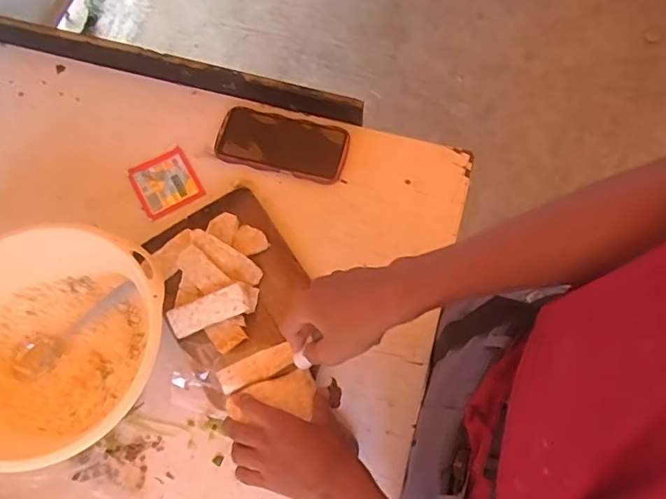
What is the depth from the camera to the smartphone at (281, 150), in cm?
71.7
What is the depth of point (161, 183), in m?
0.708
